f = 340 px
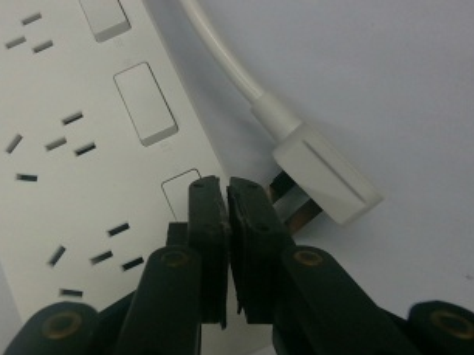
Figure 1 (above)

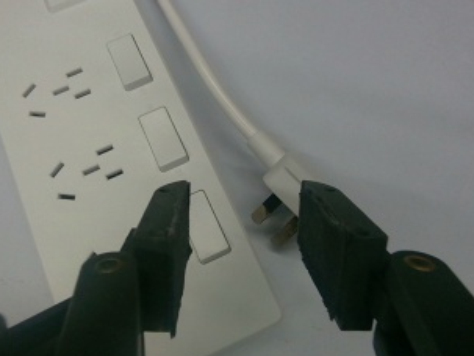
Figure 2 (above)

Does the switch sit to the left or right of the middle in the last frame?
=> Left
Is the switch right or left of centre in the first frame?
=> Left
